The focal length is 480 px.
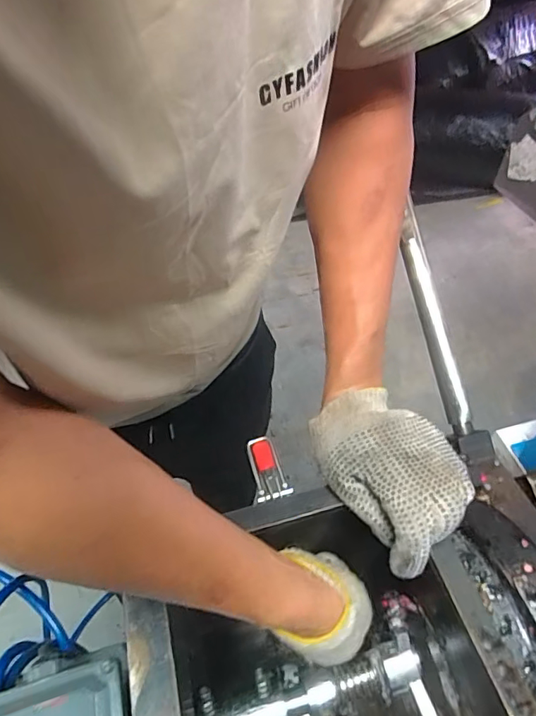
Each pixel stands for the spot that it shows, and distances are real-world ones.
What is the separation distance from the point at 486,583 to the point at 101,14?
17.64 inches

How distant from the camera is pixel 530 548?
40.3 cm

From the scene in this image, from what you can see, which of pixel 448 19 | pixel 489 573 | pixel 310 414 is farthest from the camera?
pixel 310 414

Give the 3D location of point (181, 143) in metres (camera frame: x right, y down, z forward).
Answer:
(-0.036, -0.088, 0.199)

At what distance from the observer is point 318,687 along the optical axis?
426mm

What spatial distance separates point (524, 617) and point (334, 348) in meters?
0.258

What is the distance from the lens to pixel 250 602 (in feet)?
1.109

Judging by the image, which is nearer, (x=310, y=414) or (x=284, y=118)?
(x=284, y=118)

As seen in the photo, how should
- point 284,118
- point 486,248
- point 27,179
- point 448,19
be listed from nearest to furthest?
point 27,179 → point 284,118 → point 448,19 → point 486,248

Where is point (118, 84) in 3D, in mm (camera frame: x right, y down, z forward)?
(-56, -102, 180)

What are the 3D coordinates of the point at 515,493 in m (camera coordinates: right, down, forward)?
(0.261, 0.142, 0.506)

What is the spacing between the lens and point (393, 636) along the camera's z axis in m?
0.446

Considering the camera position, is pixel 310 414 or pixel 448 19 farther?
pixel 310 414

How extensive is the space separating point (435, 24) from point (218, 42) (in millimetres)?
192

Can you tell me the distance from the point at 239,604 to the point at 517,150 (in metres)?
0.812

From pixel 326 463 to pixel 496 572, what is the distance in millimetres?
165

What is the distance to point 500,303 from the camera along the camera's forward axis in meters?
2.026

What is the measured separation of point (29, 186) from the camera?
0.183 meters

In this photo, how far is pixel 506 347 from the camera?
191.2 centimetres

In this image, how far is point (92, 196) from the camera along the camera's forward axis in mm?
192

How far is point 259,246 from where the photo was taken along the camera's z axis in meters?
0.316

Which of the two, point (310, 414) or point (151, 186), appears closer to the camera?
point (151, 186)

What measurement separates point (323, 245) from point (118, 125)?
261mm
